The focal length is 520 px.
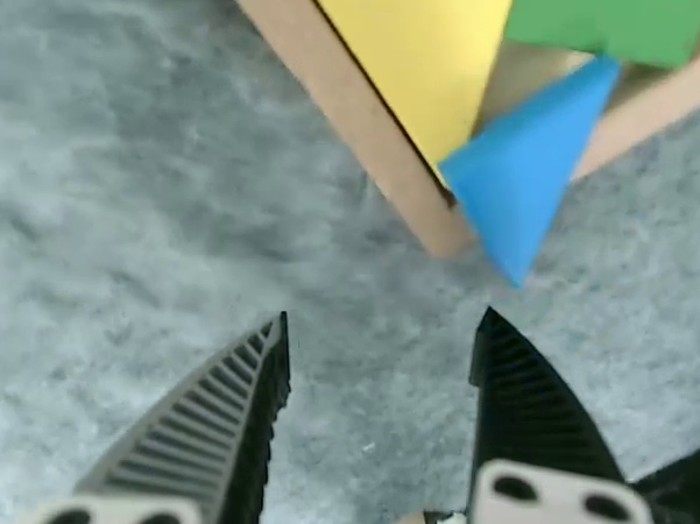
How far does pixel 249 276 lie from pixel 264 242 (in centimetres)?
1.0

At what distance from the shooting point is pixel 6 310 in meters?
0.125

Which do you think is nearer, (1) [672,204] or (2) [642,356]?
(1) [672,204]

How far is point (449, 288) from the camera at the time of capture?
133mm

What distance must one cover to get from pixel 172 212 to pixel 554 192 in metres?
0.079

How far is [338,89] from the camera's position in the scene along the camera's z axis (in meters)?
0.096

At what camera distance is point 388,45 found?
92 millimetres

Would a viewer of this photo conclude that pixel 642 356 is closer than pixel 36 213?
No

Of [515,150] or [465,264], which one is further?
[465,264]

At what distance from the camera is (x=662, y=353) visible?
155mm

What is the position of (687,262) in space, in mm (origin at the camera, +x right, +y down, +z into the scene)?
(88, 0, 136)

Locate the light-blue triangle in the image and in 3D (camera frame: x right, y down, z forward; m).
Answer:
[523,171], at (0.032, -0.016, 0.095)

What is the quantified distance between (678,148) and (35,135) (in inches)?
5.34

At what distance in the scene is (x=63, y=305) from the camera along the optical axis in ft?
0.411

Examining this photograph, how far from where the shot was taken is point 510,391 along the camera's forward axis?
0.097 metres

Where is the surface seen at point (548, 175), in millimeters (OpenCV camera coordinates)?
(37, -16, 97)

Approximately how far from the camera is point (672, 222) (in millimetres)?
129

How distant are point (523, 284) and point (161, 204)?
0.295ft
